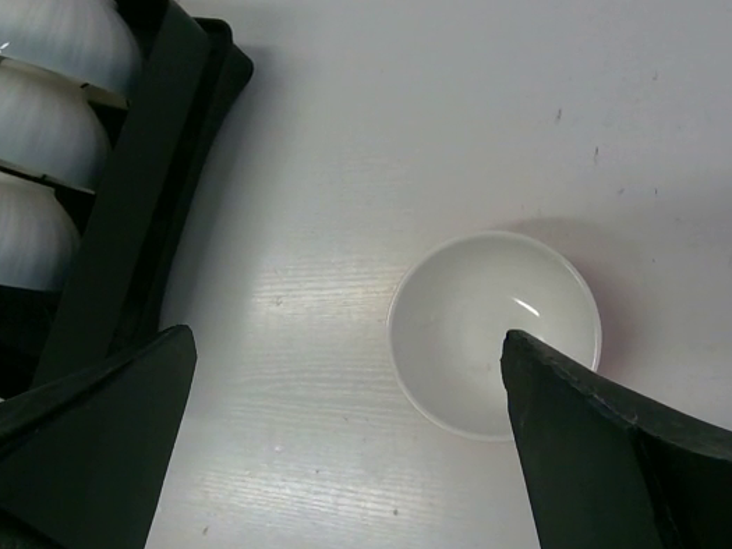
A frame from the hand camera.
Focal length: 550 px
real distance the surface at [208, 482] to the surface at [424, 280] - 226 millimetres
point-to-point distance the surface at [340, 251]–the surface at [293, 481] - 166 millimetres
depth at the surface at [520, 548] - 331 millimetres
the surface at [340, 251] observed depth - 398 millimetres
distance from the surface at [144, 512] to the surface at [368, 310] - 273 millimetres
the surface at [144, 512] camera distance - 118 millimetres
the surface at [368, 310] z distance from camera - 384 millimetres
